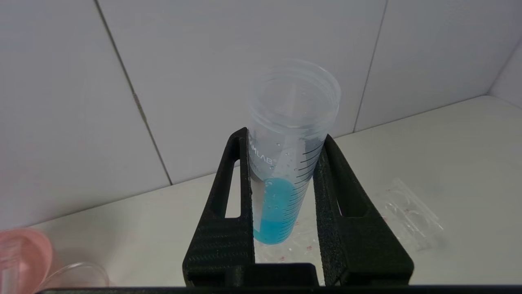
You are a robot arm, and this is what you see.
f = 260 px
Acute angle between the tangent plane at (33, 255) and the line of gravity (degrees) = 35
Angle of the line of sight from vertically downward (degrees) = 47
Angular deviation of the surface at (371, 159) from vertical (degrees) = 90
